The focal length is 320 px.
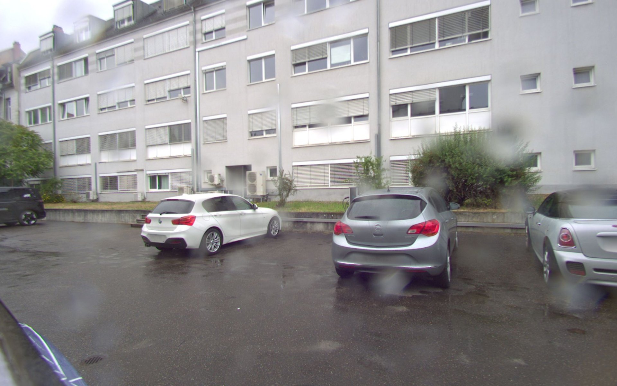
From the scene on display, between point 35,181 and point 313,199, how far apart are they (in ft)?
89.2

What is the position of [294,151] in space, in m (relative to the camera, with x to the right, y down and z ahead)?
(-0.51, -2.11, 17.31)

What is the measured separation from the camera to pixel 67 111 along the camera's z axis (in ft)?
87.6

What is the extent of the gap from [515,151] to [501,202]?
145 centimetres

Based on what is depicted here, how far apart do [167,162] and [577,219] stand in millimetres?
21500

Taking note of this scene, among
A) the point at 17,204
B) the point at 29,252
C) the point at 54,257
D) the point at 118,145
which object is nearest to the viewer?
the point at 54,257

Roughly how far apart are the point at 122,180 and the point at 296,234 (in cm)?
1872

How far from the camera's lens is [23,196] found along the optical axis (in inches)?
613

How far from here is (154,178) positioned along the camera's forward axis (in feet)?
77.2

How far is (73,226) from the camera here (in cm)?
1508

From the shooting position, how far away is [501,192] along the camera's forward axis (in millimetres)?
9266

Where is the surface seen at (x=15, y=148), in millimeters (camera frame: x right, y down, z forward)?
(-21613, -3197, 24081)

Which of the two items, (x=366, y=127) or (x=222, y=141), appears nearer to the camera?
(x=366, y=127)

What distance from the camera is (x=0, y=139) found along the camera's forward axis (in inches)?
1011

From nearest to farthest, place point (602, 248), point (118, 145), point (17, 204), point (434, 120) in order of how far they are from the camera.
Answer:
point (602, 248) < point (434, 120) < point (17, 204) < point (118, 145)

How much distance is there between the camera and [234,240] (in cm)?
824

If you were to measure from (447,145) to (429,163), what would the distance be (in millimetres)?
771

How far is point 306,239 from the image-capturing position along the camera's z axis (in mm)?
9578

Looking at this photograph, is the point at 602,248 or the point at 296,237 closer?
the point at 602,248

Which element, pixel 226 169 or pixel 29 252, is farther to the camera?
pixel 226 169

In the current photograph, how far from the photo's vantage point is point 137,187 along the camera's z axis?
22761 millimetres

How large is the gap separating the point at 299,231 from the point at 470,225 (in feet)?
17.4

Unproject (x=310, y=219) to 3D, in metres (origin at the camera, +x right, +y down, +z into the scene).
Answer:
(0.23, 0.92, 10.91)
